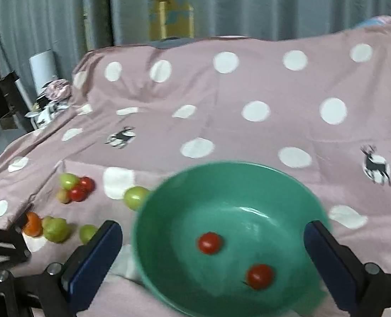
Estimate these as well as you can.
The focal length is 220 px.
Tell me how far into the scene the surface at 99,310 sits, measured from the camera. Answer in centimetres.

16.9 cm

How long would a straight line from the pink cloth at 285,106 to the surface at 221,25 be (centimetres)?

63.3 cm

The green bowl at 179,205 vs the pink cloth at 285,106: is the first one nearer the camera?

yes

Which has the larger depth value, the surface at 235,116 or the surface at 83,20?

the surface at 83,20

How long would a straight line from the surface at 119,195 to the green bowl at 179,205 be (centimetres)?

13.8 cm

Please compute the straight-line distance between the surface at 235,116 and the surface at 83,20. Answer in centimetres.

110.2 cm

farther from camera: the surface at 119,195 than the surface at 221,25?

no

how far away is the surface at 72,103 from the camera in this shot
Answer in centimetres.

71.5 cm

